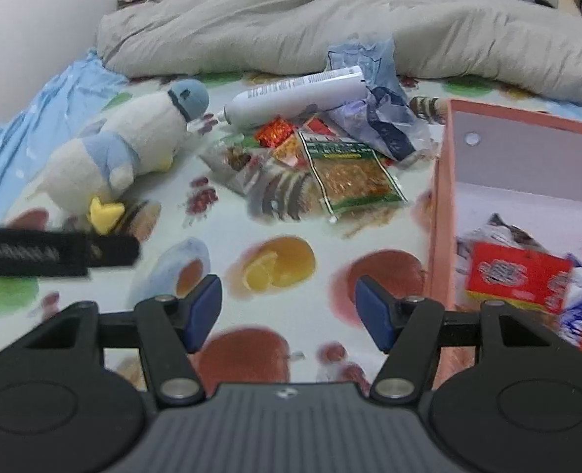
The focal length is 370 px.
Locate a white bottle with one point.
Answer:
(298, 92)

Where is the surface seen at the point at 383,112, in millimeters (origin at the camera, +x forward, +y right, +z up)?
(491, 132, 175)

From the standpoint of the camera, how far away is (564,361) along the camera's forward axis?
0.186 ft

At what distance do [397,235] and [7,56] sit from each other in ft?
5.076

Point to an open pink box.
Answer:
(441, 211)

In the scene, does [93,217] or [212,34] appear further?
[212,34]

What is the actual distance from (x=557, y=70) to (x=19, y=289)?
3.138ft

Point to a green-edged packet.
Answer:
[347, 176]

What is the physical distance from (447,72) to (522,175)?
1.053 ft

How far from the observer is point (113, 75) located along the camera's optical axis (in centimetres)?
77.6

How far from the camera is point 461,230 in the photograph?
38.9cm

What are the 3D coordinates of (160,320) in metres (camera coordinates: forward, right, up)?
(0.084, -0.031, -0.021)

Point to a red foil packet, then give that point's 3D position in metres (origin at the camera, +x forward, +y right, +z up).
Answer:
(278, 132), at (0.516, -0.018, 0.150)

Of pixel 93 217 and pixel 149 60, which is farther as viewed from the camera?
pixel 149 60

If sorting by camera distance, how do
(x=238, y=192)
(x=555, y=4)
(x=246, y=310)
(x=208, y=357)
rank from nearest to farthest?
(x=208, y=357) → (x=246, y=310) → (x=238, y=192) → (x=555, y=4)

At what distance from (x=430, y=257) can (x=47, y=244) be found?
329mm

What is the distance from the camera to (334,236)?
1.332 ft

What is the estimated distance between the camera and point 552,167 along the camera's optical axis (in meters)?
0.373

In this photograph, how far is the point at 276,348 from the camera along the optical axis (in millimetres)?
322

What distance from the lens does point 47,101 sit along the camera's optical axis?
29.98 inches

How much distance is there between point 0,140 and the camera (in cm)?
64.5
